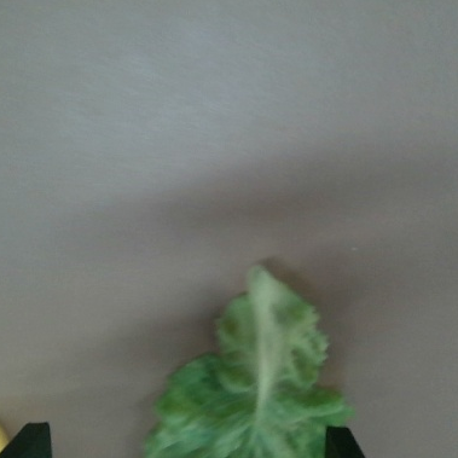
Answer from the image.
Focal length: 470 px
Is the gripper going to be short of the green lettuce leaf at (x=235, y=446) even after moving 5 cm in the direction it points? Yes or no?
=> yes
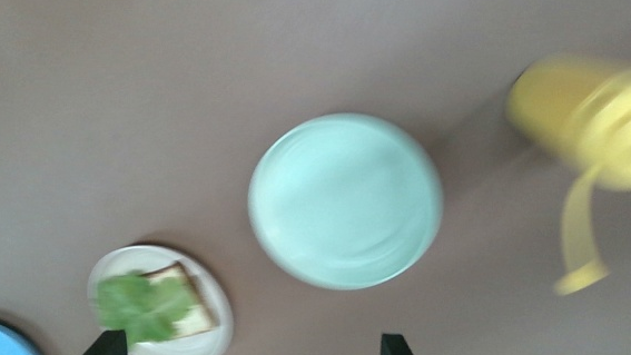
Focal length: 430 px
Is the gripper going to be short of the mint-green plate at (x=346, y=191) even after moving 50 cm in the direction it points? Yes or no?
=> no
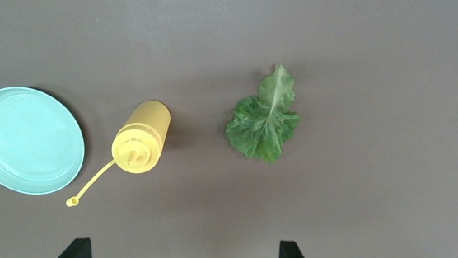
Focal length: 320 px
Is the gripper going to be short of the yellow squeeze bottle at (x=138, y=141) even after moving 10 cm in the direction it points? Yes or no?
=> yes
